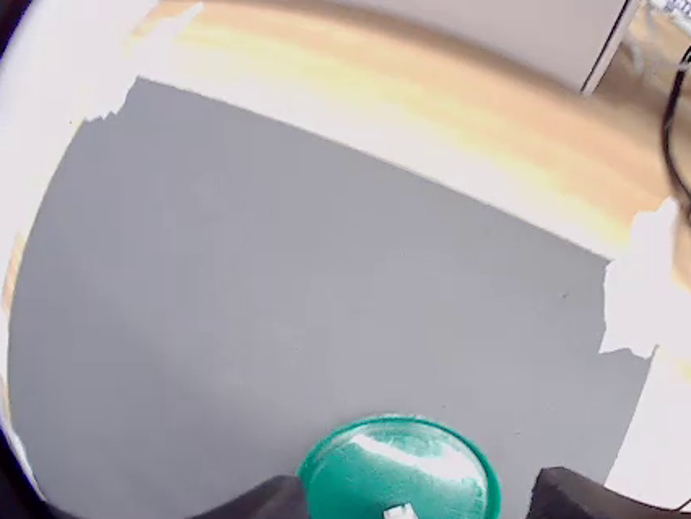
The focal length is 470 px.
Q: Please give distance of pixel <225, 318> from the green lid at <378, 464>. Roughly is fine.
A: approximately 9 cm
Q: does pixel <534, 210> sit closer to the lens than the green lid at <378, 464> does
Answer yes or no.
A: no
Q: camera distance: pixel <225, 318> less than pixel <80, 127>? Answer yes or no.
A: yes
Q: Depth reading at pixel <243, 326>? Roughly is fine.
A: approximately 20 cm
